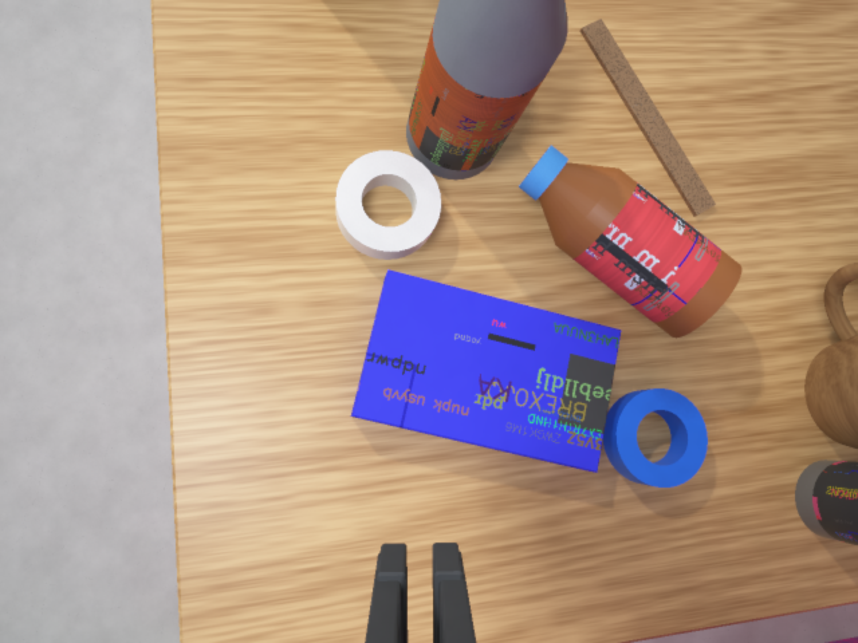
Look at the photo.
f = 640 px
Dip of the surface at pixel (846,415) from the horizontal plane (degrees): 84°
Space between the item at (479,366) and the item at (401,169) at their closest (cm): 1.1 cm
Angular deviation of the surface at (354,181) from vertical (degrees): 90°
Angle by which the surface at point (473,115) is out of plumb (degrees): 0°
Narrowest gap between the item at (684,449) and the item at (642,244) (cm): 3.1 cm
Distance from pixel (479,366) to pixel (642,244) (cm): 11.1 cm
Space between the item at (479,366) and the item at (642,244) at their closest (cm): 1.6 cm
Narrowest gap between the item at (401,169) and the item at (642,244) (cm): 4.6 cm
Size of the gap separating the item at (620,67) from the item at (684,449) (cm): 11.9 cm
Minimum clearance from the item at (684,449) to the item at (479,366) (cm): 0.8 cm
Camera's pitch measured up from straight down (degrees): 13°
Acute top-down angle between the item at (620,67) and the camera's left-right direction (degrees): 60°
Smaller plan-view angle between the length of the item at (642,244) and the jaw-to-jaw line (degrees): 38°
